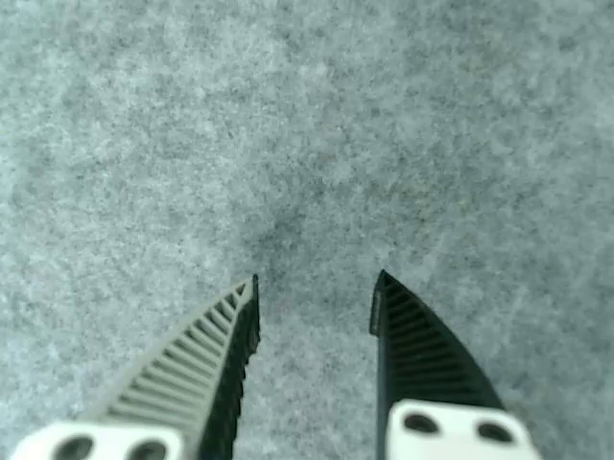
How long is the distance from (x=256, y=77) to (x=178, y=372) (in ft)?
0.265

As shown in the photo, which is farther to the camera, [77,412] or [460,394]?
[77,412]

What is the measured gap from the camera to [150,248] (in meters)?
0.127

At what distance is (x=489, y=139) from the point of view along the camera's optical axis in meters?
0.127

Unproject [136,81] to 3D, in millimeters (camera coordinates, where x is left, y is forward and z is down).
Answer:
(48, 123, -42)

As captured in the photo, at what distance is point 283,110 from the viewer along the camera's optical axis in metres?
0.124

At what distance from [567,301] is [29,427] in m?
0.171

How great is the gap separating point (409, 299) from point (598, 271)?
66 mm

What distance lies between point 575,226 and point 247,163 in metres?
0.099

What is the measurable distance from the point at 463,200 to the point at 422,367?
0.058 m

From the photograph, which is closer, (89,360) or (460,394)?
(460,394)

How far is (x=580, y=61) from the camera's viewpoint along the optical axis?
0.407 ft

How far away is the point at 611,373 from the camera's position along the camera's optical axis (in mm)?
136

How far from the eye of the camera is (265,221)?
0.417ft

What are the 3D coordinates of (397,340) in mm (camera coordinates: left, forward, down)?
(-21, 98, 25)

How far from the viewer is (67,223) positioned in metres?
0.126

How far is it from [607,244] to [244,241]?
0.359ft

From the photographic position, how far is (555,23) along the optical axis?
123mm

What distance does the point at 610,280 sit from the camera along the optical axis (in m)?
0.132

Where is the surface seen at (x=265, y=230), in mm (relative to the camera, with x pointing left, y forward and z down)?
(12, 127, 0)

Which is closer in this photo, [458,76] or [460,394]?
[460,394]
